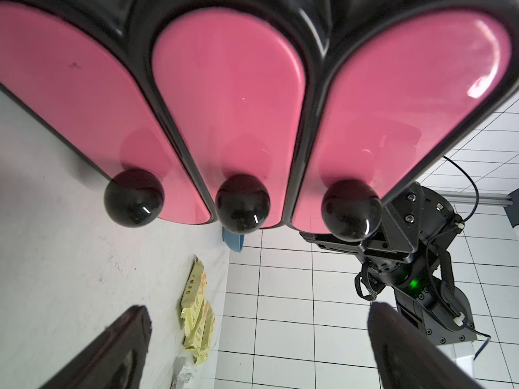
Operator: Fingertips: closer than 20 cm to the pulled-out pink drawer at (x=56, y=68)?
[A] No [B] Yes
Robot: B
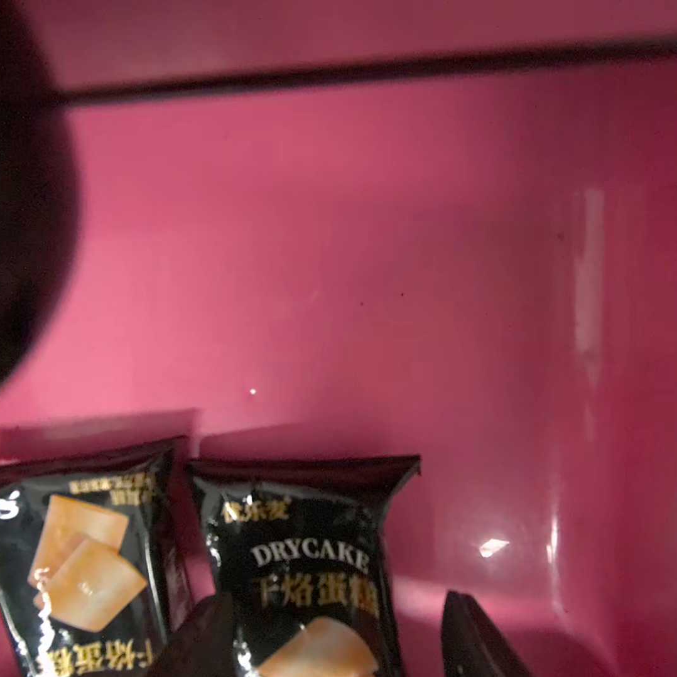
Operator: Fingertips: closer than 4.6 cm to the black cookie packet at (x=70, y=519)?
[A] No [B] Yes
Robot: A
